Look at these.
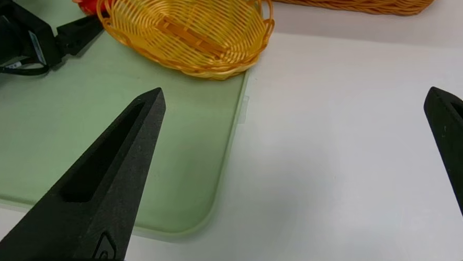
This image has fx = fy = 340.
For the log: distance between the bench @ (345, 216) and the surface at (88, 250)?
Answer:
9.6 inches
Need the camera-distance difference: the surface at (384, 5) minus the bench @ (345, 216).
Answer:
2.7 inches
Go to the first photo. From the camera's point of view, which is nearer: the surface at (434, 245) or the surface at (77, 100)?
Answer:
the surface at (434, 245)
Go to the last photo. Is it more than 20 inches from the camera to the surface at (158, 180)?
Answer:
no
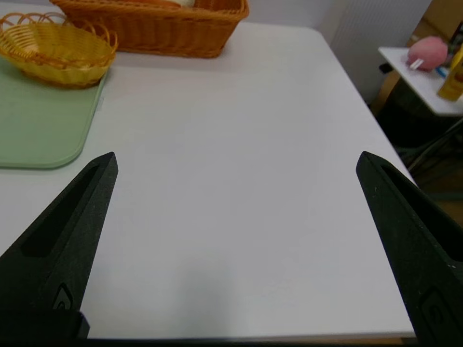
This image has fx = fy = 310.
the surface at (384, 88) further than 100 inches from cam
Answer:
no
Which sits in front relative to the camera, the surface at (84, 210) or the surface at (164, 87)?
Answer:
the surface at (84, 210)
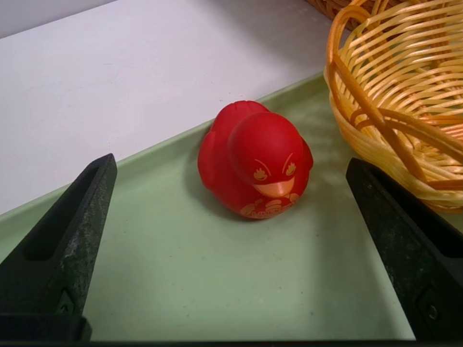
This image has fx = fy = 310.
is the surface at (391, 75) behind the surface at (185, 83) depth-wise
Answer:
no
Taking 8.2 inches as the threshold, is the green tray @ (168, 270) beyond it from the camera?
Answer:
no
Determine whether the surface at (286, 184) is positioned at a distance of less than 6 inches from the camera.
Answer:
yes
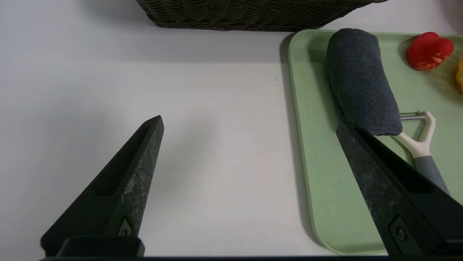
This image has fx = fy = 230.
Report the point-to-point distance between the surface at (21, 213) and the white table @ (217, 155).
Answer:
7.6 inches
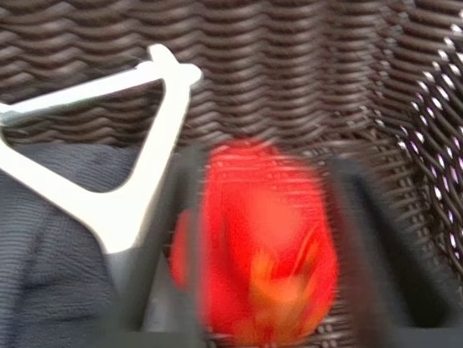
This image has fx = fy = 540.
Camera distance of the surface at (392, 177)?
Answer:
9.1 inches
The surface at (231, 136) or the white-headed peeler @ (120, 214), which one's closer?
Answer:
the white-headed peeler @ (120, 214)
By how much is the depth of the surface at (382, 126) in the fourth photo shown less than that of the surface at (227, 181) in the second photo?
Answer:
4.4 inches
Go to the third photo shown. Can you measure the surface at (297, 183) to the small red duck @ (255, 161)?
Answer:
0.8 inches
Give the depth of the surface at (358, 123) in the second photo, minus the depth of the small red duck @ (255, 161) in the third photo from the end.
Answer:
14.3 inches
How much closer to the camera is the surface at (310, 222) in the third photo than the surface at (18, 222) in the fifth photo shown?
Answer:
1.1 inches
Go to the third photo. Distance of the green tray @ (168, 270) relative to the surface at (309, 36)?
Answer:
6.8 inches
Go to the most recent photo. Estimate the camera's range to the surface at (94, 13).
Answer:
6.5 inches
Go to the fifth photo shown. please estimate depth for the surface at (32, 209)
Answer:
6.3 inches
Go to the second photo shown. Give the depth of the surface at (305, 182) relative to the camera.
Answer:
14.6 inches
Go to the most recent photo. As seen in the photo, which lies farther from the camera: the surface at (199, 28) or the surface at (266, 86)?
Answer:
the surface at (266, 86)
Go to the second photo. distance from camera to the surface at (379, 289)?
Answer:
11.7 inches
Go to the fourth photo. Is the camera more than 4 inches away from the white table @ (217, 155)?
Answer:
yes
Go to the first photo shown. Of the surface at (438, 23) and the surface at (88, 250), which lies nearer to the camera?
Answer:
the surface at (88, 250)
